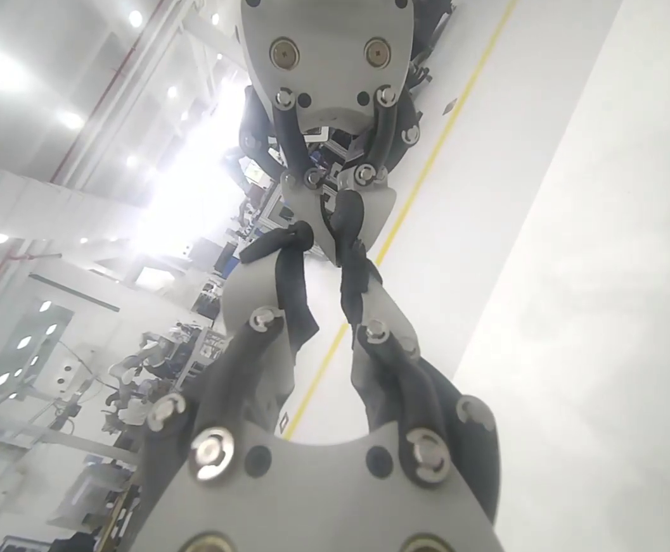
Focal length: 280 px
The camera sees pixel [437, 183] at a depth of 2.0 m.
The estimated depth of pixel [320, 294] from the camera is 3.0 m.
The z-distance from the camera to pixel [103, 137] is 6.1 m.
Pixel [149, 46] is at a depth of 5.9 m.
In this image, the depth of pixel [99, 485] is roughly 3.0 m.
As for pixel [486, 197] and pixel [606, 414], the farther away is pixel [486, 197].
